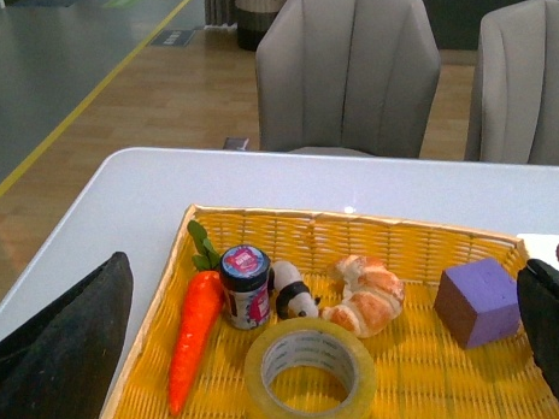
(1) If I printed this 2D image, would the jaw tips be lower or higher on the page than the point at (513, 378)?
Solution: Higher
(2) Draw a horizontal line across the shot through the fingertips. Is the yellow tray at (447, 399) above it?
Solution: No
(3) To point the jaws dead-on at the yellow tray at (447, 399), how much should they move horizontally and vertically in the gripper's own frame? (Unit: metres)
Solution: Right: 0.148m, then down: 0.329m
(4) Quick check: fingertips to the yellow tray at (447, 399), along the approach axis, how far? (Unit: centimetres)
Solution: 19.6cm
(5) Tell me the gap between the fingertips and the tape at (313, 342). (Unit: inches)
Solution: 14.3in
